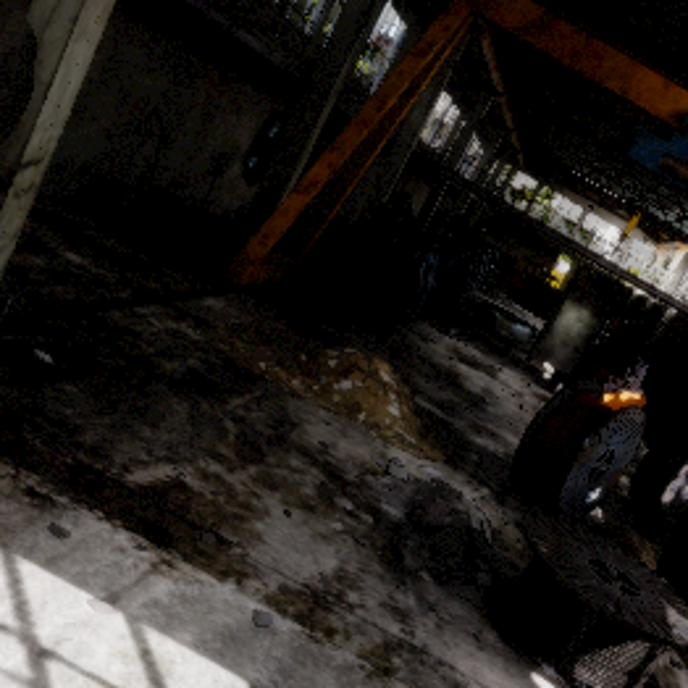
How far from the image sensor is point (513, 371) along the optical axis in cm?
2337

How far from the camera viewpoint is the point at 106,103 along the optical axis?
15970 millimetres

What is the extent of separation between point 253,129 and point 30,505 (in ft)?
56.5

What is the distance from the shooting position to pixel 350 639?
21.4 feet

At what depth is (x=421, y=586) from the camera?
26.1ft

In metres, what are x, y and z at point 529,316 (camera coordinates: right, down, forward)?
(9.88, -1.33, 43.36)

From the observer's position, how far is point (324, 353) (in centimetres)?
1286

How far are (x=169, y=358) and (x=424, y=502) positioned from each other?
11.9 ft

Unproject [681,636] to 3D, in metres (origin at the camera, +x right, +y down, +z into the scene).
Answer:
(3.17, 2.75, 7.26)

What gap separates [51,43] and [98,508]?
15.4 ft

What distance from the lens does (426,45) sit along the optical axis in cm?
1528

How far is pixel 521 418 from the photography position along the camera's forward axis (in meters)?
17.7

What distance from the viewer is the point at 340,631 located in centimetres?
658

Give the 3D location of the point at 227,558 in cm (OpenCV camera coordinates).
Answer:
(-90, 176, 691)

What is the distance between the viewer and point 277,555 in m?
7.31
